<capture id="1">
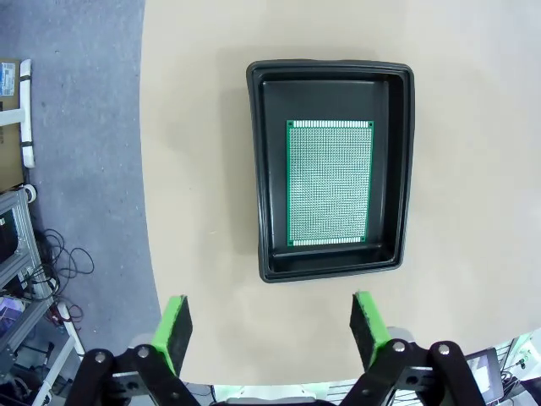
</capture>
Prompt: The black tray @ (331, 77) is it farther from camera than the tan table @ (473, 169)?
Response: No

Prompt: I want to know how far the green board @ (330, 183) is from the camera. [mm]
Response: 275 mm

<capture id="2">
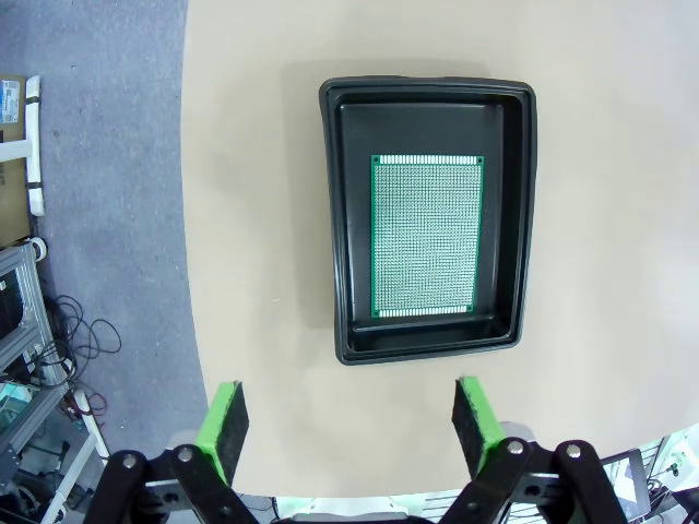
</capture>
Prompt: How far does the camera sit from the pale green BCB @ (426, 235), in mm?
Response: 274 mm

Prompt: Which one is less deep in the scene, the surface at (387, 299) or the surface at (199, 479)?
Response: The surface at (199, 479)

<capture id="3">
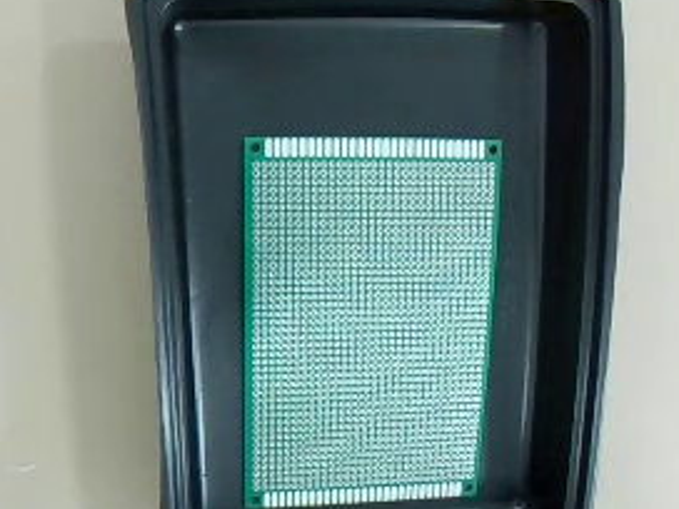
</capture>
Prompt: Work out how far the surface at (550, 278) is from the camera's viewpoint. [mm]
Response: 281 mm

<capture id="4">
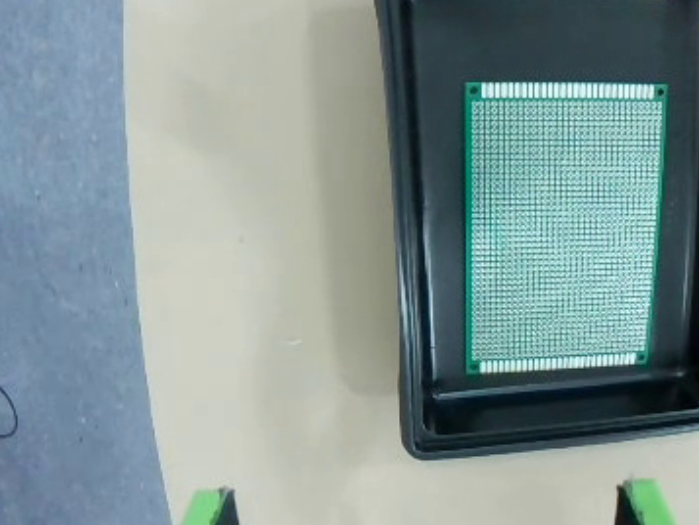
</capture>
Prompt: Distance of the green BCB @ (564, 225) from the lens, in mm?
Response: 267 mm

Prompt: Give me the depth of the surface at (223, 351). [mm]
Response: 291 mm

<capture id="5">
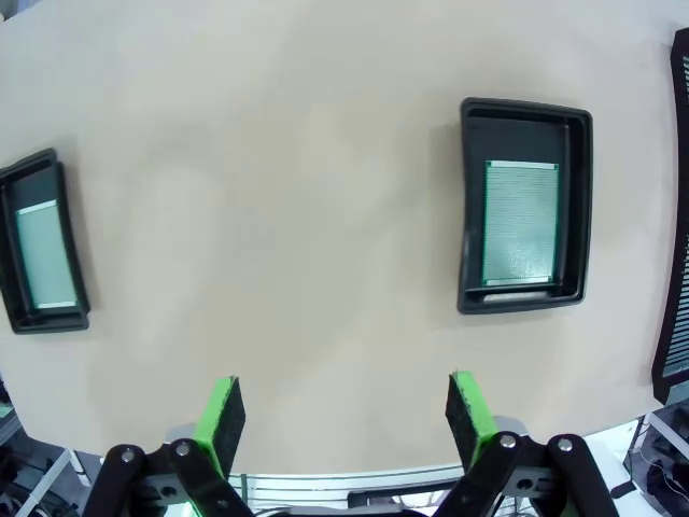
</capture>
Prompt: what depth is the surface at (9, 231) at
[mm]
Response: 333 mm

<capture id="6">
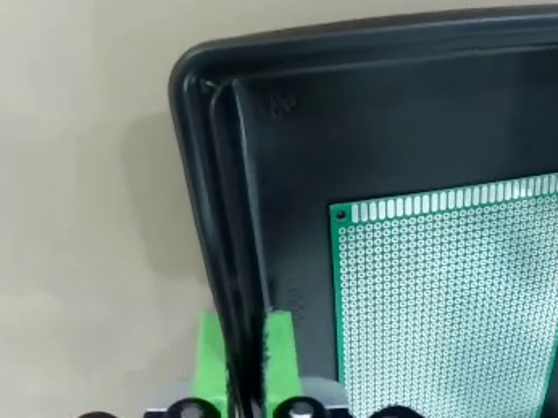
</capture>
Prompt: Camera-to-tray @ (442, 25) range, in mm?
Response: 109 mm

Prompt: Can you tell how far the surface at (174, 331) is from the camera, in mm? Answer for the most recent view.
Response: 171 mm

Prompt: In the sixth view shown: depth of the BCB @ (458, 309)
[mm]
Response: 177 mm

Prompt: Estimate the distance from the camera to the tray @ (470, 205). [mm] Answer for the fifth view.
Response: 319 mm

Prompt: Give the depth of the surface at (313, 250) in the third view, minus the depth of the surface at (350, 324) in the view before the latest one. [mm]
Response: -99 mm

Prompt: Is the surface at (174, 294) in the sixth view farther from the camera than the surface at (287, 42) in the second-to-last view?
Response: No

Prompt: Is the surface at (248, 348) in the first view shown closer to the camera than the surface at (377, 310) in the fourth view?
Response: No

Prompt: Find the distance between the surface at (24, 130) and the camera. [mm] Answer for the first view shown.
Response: 981 mm

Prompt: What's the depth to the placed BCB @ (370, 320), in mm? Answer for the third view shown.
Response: 279 mm

